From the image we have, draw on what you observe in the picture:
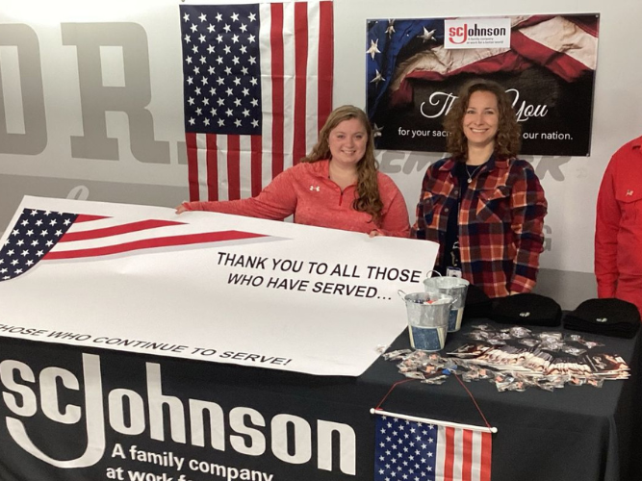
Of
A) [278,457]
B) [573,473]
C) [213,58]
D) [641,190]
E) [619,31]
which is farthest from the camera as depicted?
[213,58]

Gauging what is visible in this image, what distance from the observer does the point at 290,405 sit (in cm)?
186

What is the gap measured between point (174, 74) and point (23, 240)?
46.4 inches

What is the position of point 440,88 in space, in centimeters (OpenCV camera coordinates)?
(52, -67, 309)

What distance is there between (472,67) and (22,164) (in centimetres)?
253

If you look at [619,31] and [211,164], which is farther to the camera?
[211,164]

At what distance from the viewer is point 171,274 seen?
2.56 m

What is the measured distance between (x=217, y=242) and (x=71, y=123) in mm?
1680

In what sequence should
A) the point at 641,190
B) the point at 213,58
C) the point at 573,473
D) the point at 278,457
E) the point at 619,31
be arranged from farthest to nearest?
the point at 213,58 > the point at 619,31 > the point at 641,190 > the point at 278,457 > the point at 573,473

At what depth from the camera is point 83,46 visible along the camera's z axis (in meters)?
3.71

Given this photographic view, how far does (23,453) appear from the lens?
7.33ft

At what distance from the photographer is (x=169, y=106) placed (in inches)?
142

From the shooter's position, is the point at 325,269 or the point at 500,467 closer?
the point at 500,467

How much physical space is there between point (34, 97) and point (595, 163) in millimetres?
2881

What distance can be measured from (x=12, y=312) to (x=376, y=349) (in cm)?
123

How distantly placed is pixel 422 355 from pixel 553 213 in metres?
1.43

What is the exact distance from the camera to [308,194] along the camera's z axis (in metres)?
2.71

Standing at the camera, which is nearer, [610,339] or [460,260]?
[610,339]

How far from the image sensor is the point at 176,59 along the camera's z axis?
139 inches

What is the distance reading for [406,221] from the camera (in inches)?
105

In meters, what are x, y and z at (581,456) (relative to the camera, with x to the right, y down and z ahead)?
(0.58, 0.48, 1.56)

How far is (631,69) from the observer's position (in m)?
2.78

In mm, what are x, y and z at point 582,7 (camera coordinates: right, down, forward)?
(1054, -941, 2816)
